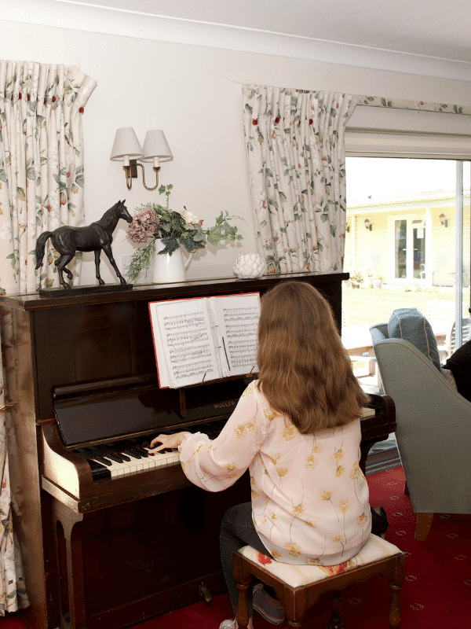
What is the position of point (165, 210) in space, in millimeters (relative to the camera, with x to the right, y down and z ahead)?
(-296, -439, 2602)

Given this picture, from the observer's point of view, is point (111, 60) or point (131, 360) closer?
point (131, 360)

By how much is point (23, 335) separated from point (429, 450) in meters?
1.89

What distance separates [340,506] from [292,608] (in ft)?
1.04

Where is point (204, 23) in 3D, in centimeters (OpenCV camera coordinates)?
(-15, -143, 304)

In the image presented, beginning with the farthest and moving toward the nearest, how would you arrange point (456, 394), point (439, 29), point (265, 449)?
1. point (439, 29)
2. point (456, 394)
3. point (265, 449)

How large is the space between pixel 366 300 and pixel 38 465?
2722 mm

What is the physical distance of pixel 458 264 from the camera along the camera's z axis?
4.61 m

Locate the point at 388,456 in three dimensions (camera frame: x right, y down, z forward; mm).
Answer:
(998, 927, 4035)

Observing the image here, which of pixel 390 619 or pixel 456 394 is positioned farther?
pixel 456 394

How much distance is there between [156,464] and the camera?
80.9 inches

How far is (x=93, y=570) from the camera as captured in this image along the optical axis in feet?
7.55

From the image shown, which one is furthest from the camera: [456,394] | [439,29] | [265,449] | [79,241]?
[439,29]

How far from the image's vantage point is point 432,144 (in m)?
4.14

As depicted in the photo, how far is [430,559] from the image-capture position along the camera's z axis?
2.80 m

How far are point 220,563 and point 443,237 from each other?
2.97m

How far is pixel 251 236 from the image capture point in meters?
3.34

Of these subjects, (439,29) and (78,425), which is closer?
(78,425)

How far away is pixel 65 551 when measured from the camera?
87.8 inches

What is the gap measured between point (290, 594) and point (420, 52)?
10.7 feet

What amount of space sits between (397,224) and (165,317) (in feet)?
8.14

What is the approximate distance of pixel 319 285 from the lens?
294 centimetres

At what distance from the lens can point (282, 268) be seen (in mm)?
3338
